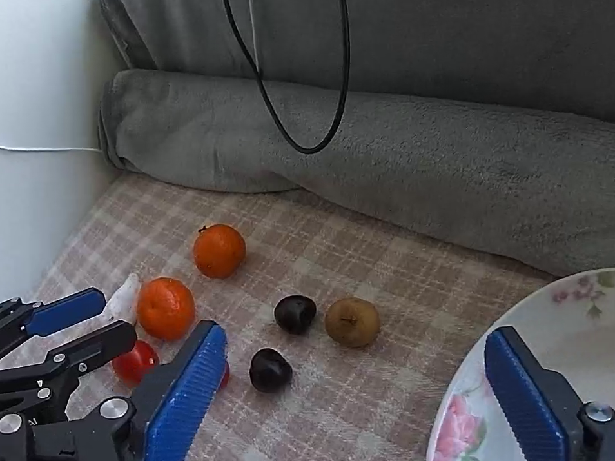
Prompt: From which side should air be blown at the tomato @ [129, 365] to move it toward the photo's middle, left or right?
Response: left

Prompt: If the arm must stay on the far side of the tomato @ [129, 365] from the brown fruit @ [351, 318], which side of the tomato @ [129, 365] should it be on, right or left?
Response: left

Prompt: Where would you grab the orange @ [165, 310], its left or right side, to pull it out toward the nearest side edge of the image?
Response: left

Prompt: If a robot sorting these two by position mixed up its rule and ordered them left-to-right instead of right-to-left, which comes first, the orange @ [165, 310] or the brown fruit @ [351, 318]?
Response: the orange

